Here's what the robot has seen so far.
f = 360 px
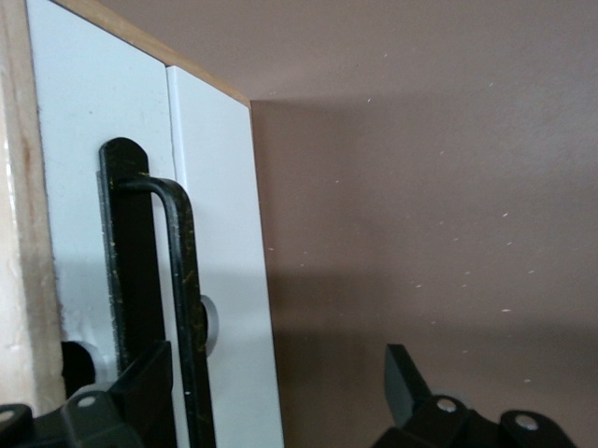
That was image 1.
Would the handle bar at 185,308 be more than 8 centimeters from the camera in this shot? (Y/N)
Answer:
Y
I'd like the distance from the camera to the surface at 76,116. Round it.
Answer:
~16 centimeters
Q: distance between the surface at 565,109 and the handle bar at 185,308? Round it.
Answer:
~28 centimeters
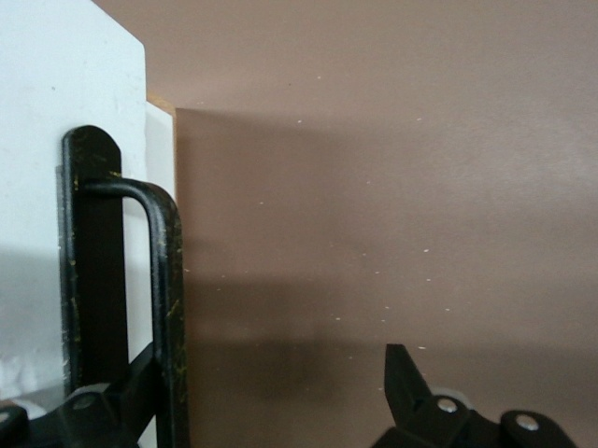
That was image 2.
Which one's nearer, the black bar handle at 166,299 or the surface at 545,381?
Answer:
The black bar handle at 166,299
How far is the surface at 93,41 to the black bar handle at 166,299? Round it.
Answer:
~12 centimeters
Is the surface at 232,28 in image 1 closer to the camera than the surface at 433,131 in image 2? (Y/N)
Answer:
N
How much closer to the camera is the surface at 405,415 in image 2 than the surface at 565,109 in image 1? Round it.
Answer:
13 centimeters
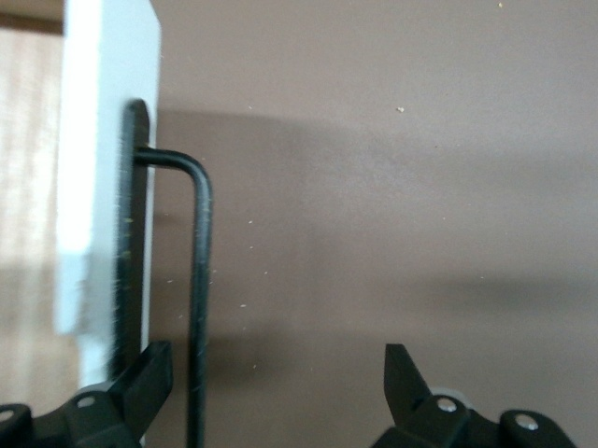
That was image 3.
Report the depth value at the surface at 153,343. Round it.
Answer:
~14 centimeters
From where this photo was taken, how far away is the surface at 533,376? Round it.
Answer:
~34 centimeters
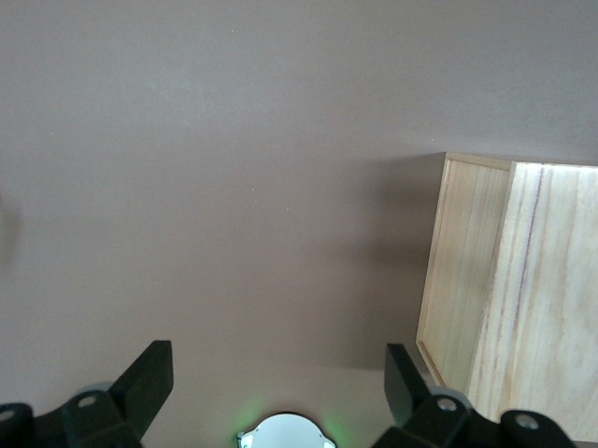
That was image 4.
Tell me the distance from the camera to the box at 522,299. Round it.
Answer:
~41 centimeters
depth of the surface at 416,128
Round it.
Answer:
~58 centimeters
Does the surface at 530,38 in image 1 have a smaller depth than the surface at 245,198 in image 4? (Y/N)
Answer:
Y
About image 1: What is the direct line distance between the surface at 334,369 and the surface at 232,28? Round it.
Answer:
~32 centimeters
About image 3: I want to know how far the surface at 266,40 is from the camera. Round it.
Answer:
~31 centimeters
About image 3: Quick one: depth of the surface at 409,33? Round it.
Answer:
~32 centimeters
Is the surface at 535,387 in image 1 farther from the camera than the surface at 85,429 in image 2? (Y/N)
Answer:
Y
